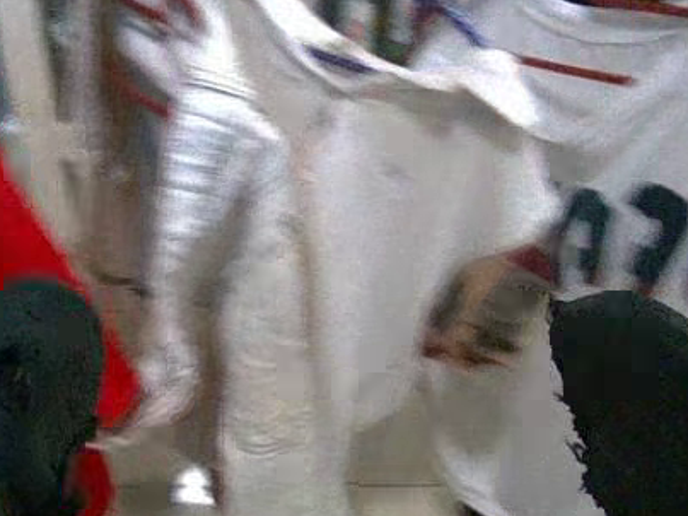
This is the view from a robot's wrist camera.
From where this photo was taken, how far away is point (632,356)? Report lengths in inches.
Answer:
Roughly 3.4 in.
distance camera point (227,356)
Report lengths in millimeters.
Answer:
Roughly 445 mm.
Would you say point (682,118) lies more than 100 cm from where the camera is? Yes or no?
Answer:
No.
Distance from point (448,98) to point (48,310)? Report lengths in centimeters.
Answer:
Roughly 35.7 cm.
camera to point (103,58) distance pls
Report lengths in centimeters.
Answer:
Roughly 46.5 cm.
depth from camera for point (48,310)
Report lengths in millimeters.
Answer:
Roughly 82 mm.
